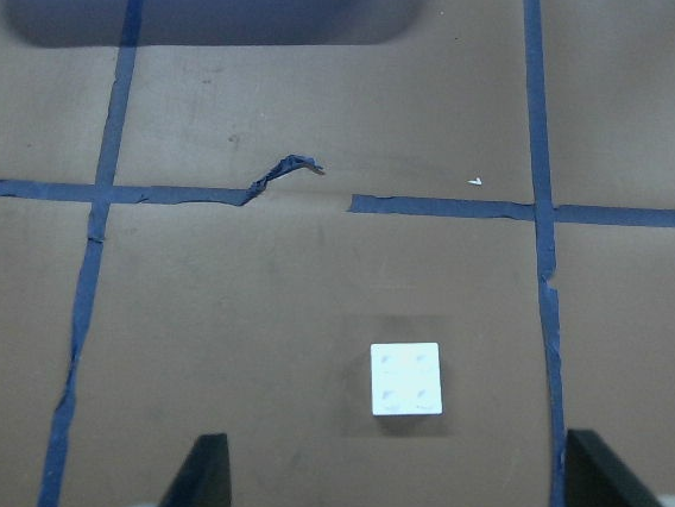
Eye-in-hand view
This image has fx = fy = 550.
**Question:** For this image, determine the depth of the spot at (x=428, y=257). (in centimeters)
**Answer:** 28.9 centimeters or so.

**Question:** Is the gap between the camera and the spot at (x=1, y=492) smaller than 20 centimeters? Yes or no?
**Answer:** no

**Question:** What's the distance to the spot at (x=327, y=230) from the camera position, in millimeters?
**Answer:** I'd estimate 294 millimeters.

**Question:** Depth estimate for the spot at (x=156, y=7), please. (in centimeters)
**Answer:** Somewhere near 33.1 centimeters.

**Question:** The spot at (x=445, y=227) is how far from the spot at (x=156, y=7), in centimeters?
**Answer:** Around 21.7 centimeters.

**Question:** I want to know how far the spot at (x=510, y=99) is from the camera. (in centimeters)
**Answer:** About 31.1 centimeters.

